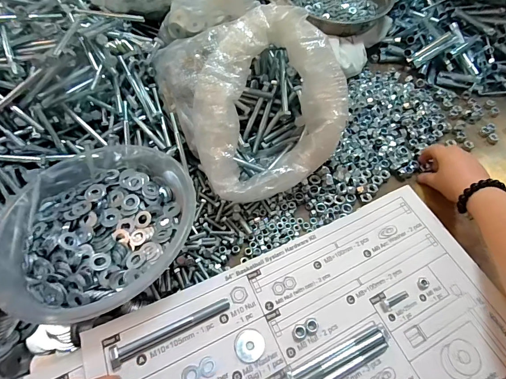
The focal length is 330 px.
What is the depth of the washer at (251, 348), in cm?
32.1
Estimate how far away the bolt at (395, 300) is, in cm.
35.3
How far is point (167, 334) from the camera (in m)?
0.31
